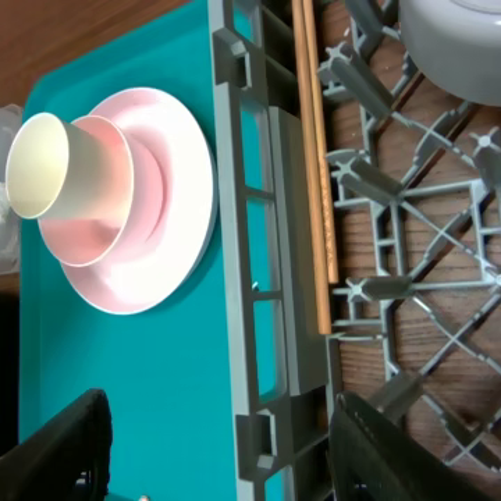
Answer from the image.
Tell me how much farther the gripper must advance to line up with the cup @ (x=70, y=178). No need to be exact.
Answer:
about 22 cm
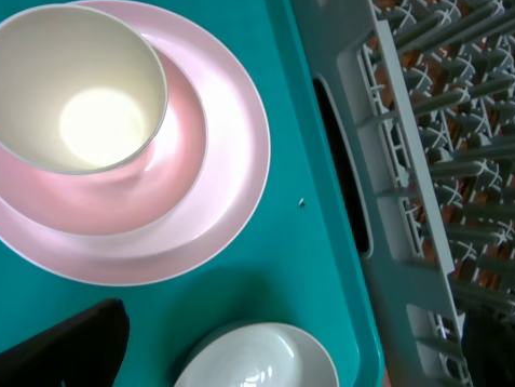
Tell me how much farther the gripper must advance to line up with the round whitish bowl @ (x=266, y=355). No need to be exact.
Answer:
about 12 cm
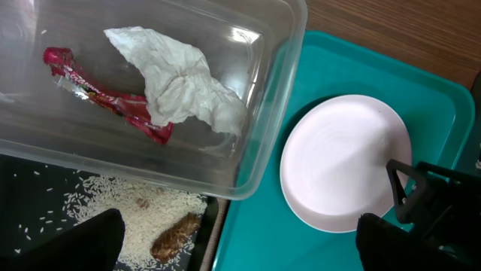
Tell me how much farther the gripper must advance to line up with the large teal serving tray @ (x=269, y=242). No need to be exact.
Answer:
about 17 cm
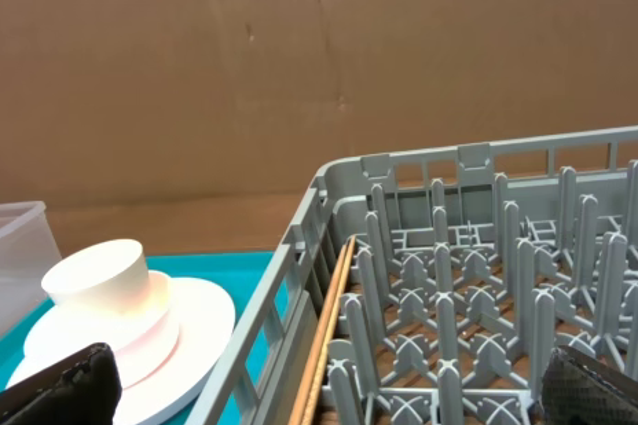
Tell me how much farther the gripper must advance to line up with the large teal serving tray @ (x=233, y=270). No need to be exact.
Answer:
about 34 cm
